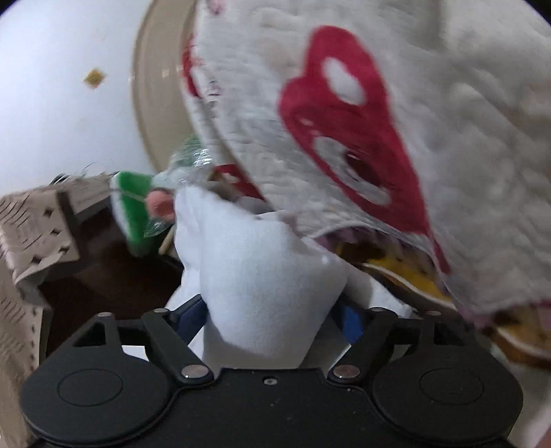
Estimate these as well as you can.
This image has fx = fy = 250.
I'd like the distance from the camera to the point at column 388, row 50.

~101 mm

Say the depth of the point at column 181, row 355.

~63 mm

Quick one: depth of the point at column 126, row 286?

~520 mm

depth from camera for the point at column 61, row 291

~362 mm

What distance is the point at column 353, row 407 from the camera at?

~45 mm

Checking: how far is the point at column 112, row 70 from my camera right now?

~740 mm

Determine the distance from the point at column 388, row 50 to the point at column 126, row 286.

~616 mm

